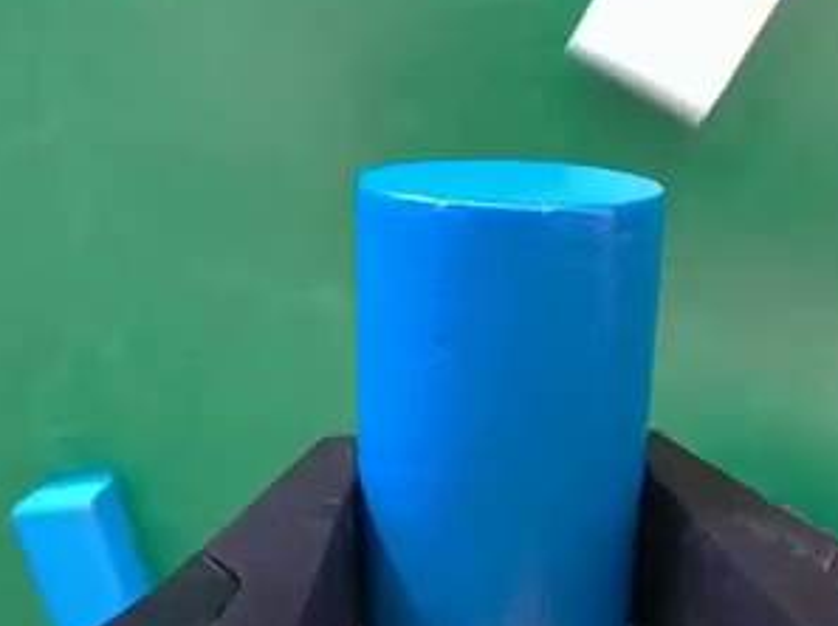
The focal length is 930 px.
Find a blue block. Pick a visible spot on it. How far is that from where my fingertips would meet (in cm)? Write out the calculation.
Where the fingertips would meet: at (515, 489), depth: about 10.9 cm
Blue block: at (69, 517), depth: about 24.1 cm
Ahead = object depth - fingertip depth = 24.1 - 10.9 = 13.2 cm
Right of the fingertips: about -10.4 cm
Down from the fingertips: about 3.0 cm
Total distance = sqrt(ahead^2 + right^2 + down^2) = sqrt(13.2^2 + (-10.4)^2 + 3.0^2) = 17.1 cm
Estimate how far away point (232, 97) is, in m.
0.216
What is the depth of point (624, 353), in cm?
8.9
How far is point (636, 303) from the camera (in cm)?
8.8
